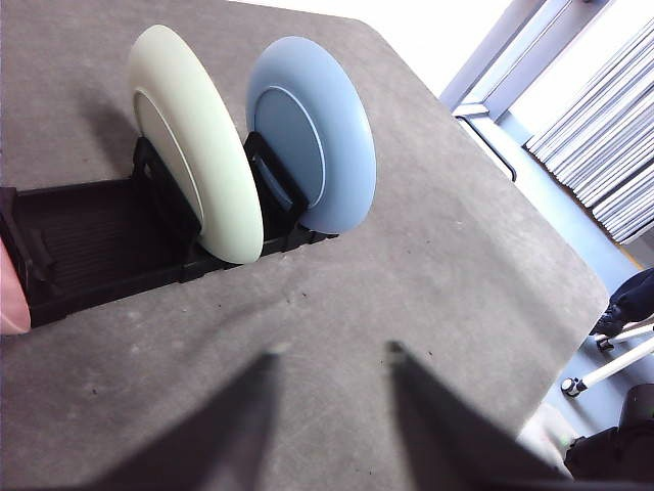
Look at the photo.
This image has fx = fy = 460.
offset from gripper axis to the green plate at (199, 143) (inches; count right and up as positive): [-3.5, 1.1]
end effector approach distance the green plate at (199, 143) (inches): 7.8
